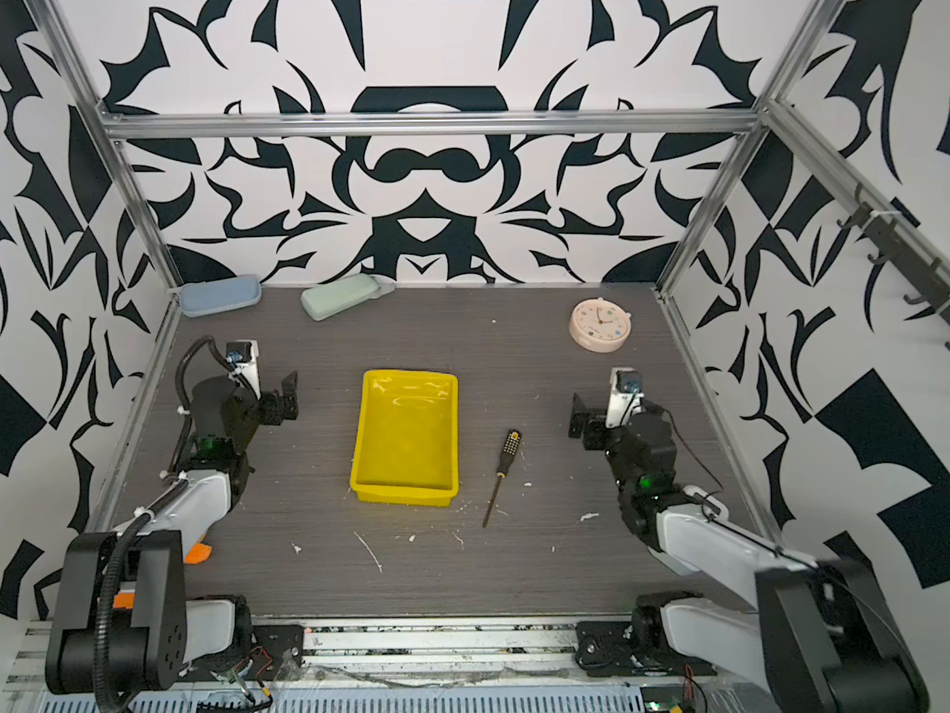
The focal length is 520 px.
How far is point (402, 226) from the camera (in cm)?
115.8
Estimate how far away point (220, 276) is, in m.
1.251
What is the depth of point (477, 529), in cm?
87.6
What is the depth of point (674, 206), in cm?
112.0
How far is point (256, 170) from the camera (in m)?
1.034
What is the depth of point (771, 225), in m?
0.938
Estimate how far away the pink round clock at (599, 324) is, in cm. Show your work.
Opposite edges: (571, 310), (627, 338)
Real span ≈ 12.9 cm
Span in pixels = √((627 - 571)² + (338 - 310)²) = 63 px
Distance = focal length · real span / span in pixels = 520 · 12.9 / 63 = 106.5 cm
